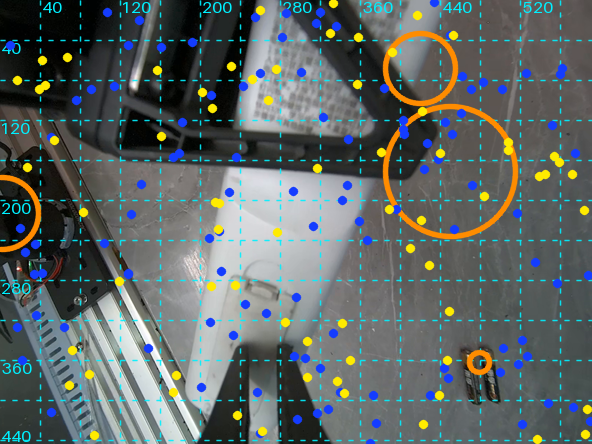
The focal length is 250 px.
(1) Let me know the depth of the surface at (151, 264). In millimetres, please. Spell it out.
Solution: Two hundred seventy-five millimetres.
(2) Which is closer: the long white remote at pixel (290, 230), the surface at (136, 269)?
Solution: The long white remote at pixel (290, 230).
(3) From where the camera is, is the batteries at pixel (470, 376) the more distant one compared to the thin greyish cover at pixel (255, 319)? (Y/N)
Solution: Y.
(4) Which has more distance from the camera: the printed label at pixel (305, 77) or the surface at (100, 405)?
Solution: The surface at (100, 405).
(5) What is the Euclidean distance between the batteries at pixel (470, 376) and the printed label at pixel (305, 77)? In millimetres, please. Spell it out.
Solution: Three hundred six millimetres.
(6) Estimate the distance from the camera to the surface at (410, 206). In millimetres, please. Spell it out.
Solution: Two hundred seventy-nine millimetres.
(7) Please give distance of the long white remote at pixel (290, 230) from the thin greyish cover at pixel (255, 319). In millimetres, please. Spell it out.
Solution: Thirty-four millimetres.
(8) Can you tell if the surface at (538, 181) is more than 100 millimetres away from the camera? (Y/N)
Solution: Y.
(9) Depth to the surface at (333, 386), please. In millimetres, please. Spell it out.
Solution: Two hundred sixty-eight millimetres.
